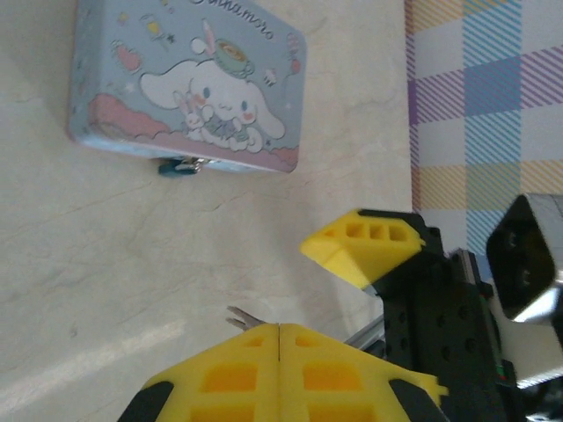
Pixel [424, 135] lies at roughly 70.0 cm from the camera.
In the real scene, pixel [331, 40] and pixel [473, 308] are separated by 41.2 cm, point to point.
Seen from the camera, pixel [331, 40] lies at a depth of 46.7 cm.
